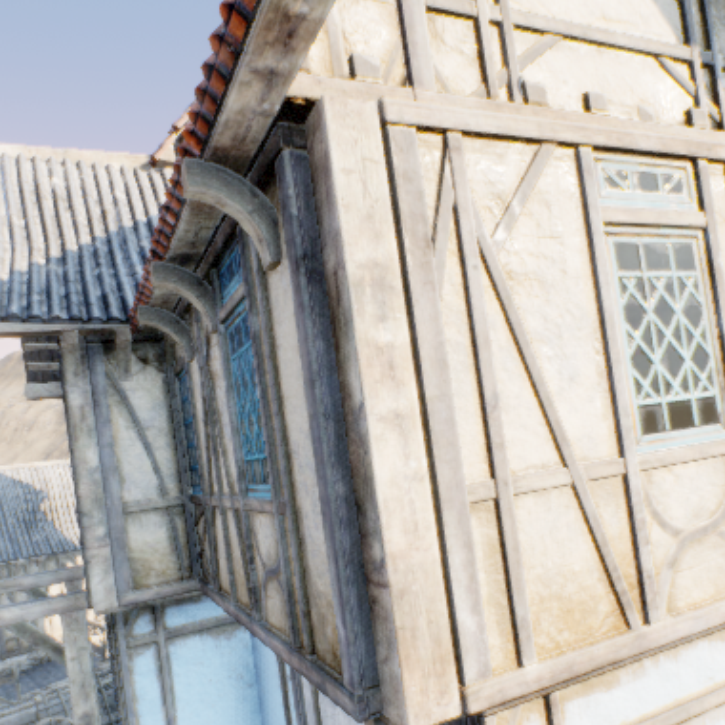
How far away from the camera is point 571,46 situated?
158 inches

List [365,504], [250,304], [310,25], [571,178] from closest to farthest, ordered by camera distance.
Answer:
[310,25] → [365,504] → [571,178] → [250,304]

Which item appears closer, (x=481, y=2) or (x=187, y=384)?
(x=481, y=2)

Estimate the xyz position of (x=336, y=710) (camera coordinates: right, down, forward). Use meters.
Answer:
(-0.22, 2.92, 4.78)

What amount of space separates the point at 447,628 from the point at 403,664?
0.28 meters

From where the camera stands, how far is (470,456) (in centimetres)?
304

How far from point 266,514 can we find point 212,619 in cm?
386

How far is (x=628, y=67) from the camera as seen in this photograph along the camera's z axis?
13.8ft

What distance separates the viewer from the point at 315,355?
10.1 ft

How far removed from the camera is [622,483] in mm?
3438

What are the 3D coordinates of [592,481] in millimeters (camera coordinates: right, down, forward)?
(1266, 673, 3346)

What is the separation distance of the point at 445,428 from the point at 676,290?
1.95 m

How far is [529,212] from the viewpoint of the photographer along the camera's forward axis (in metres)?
3.49

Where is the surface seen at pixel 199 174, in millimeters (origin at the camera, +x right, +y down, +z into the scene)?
(-863, -964, 3332)

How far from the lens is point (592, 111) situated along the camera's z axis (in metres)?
3.92

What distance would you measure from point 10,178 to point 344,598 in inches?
303

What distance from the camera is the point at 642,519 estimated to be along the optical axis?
11.2 ft

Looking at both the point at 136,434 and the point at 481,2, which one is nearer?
the point at 481,2

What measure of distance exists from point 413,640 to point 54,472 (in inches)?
871

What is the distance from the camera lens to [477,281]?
321 centimetres

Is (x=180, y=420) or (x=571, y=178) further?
(x=180, y=420)

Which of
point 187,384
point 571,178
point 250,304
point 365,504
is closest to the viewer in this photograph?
point 365,504

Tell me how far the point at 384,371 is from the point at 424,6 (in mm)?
2020
